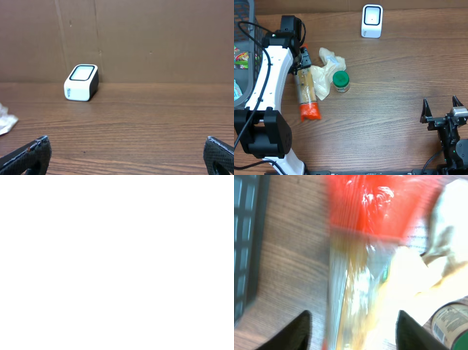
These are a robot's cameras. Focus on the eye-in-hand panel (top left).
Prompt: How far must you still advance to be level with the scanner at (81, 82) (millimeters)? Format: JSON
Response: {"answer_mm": 387}

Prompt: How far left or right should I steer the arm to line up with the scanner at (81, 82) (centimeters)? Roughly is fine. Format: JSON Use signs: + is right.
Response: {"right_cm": -14}

